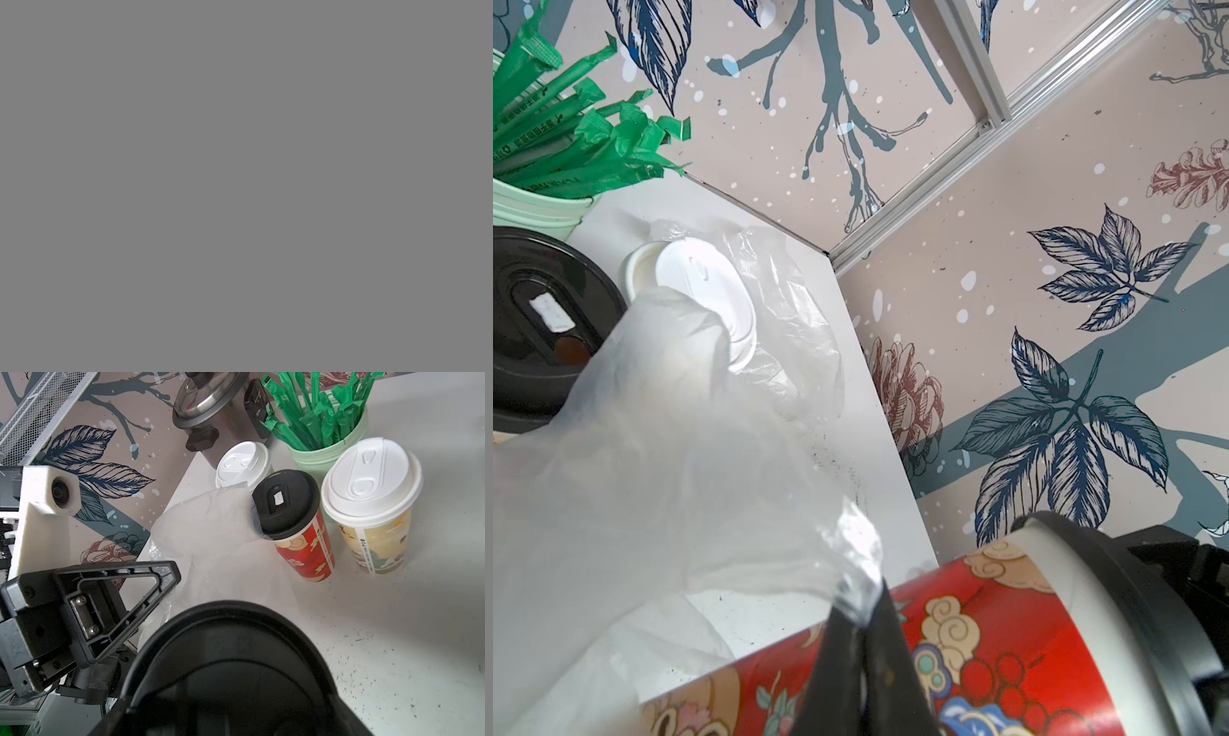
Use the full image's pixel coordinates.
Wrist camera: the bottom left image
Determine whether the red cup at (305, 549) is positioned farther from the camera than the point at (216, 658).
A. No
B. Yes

B

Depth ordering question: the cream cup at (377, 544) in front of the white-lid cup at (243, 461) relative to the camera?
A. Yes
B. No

A

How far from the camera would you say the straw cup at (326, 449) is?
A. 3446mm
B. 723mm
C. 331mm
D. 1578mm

C

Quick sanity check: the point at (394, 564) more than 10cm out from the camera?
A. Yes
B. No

A

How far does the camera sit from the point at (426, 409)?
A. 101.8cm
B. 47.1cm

B

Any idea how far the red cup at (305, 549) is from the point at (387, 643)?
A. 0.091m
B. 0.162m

B

